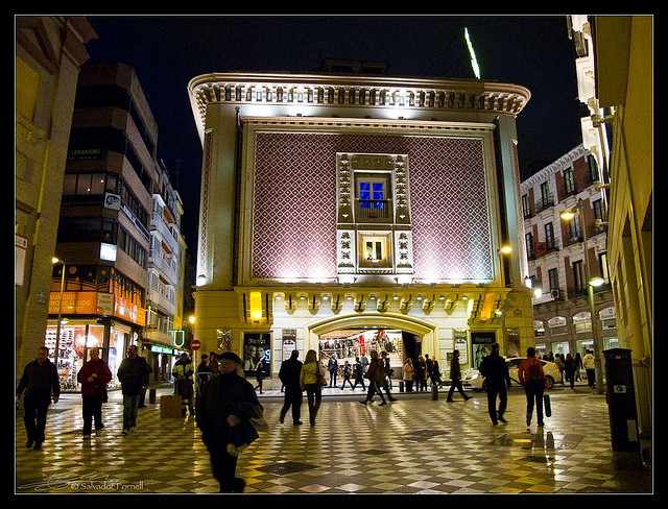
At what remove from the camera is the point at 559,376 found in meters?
23.4

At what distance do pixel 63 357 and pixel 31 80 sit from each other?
18.6m

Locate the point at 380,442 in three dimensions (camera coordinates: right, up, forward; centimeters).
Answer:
(77, -313, 928)

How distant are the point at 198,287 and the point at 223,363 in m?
18.1

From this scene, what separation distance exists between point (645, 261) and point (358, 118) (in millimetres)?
18094

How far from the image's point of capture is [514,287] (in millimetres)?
23750

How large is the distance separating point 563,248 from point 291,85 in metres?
23.5

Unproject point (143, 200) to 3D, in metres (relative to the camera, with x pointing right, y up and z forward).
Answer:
(-13.43, 3.79, 39.41)

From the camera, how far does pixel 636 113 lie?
7258 millimetres

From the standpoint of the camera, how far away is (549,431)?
33.1 ft

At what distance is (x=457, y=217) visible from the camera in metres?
24.3

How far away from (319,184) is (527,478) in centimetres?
1881

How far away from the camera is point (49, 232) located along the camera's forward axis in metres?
16.5

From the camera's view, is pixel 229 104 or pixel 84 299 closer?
pixel 229 104

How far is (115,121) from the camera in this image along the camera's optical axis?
32.9 meters

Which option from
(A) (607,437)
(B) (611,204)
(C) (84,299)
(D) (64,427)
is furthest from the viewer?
(C) (84,299)

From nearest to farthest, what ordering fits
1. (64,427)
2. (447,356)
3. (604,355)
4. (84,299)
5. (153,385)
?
(604,355)
(64,427)
(447,356)
(84,299)
(153,385)

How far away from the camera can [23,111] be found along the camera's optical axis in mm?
15523

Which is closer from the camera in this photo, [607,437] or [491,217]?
[607,437]

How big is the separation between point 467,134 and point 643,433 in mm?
18233

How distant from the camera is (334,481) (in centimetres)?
636

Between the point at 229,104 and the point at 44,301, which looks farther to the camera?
the point at 229,104

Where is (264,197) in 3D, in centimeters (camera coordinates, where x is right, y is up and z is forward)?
(-293, 240, 2362)
